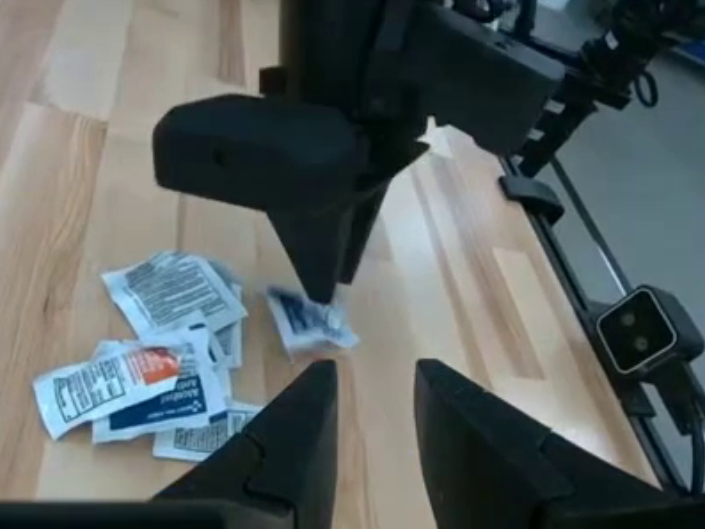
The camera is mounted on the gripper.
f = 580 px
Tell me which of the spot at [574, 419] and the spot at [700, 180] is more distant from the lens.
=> spot at [700, 180]
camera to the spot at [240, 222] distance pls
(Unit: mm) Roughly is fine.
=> 327
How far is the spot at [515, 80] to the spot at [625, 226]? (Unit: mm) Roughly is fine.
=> 2571
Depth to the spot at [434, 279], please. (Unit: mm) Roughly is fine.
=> 364
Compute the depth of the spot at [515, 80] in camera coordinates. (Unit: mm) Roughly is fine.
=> 209
